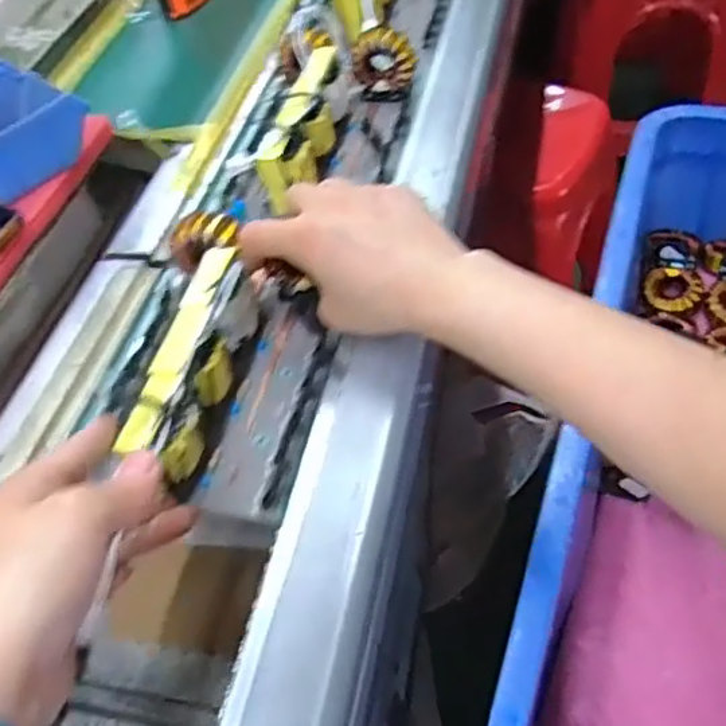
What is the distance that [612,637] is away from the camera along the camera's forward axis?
51.6 cm

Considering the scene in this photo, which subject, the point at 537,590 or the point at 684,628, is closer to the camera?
the point at 537,590

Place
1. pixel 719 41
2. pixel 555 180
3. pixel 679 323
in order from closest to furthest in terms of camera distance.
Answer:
1. pixel 679 323
2. pixel 555 180
3. pixel 719 41

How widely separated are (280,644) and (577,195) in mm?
831

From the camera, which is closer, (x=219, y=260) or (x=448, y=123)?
(x=219, y=260)

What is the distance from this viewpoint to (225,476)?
15.49 inches

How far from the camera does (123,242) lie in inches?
20.48

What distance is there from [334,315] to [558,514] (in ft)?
0.53

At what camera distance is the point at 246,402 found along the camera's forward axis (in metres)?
0.42

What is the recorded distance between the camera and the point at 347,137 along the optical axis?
22.41 inches

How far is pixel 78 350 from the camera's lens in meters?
0.45

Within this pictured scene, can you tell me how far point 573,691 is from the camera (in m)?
0.50

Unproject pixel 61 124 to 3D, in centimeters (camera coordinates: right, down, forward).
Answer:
(-21.2, -16.8, 53.0)

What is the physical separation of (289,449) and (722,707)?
1.107 ft

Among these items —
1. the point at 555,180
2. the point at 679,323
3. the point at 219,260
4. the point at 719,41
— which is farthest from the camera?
the point at 719,41

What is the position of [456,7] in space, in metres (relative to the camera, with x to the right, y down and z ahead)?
(0.084, -0.319, 0.677)

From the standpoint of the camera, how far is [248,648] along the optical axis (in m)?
0.33

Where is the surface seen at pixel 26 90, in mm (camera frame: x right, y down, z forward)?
(-259, -209, 580)

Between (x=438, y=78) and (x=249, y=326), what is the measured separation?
29.5 cm

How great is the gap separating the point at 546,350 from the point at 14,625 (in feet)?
0.73

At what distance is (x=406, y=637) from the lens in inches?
19.29

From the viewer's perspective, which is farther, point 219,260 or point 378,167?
point 378,167

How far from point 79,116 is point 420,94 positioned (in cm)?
25.6
